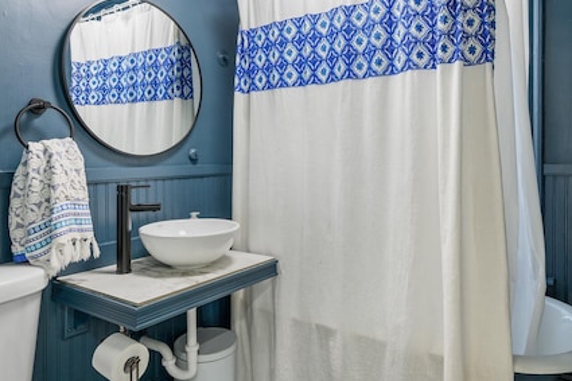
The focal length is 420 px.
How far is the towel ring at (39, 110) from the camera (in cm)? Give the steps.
Edges: (13, 124), (73, 124)
True span: about 21.9 cm
Span in pixels = 73 - 13 = 60 px
Distance from the camera = focal length * true span / span in pixels = 420 * 21.9 / 60 = 153.3 cm
